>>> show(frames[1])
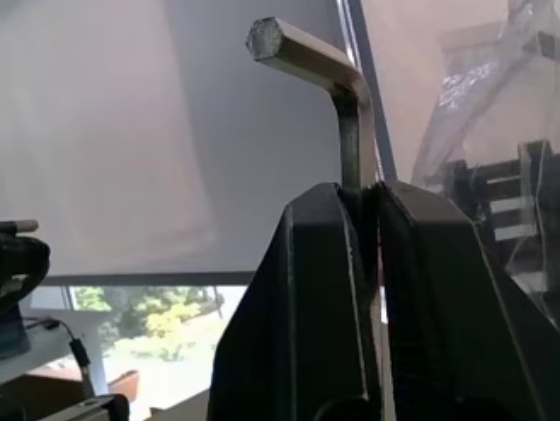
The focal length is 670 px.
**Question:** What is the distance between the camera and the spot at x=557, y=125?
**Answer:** 40.9 cm

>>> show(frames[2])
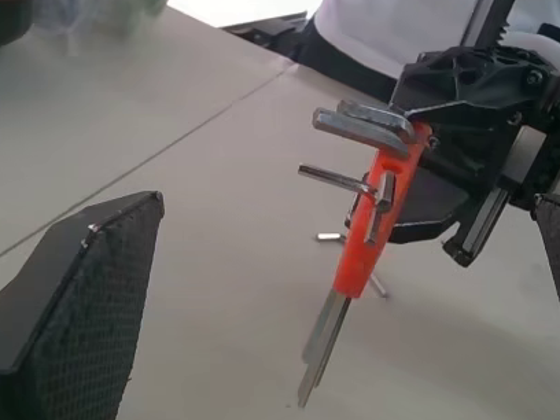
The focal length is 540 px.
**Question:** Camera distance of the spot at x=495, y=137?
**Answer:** 18.3 cm

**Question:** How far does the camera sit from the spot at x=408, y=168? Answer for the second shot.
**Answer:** 15.8 cm

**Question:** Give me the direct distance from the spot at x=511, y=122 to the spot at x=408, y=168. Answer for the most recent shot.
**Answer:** 4.8 cm

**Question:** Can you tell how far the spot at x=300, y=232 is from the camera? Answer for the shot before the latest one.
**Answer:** 7.9 cm

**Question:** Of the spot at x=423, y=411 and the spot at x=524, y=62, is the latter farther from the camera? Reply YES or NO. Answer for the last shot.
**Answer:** NO

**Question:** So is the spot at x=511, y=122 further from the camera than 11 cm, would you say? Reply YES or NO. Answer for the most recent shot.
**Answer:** YES

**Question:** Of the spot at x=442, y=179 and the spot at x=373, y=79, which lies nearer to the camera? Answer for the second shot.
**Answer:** the spot at x=442, y=179

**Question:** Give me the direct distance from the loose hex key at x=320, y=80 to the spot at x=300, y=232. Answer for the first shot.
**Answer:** 2.8 cm

